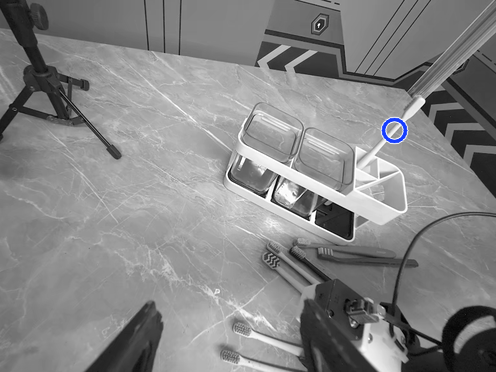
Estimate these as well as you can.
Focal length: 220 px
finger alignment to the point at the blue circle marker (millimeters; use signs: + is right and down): [207, -27]
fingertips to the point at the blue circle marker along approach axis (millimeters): 214
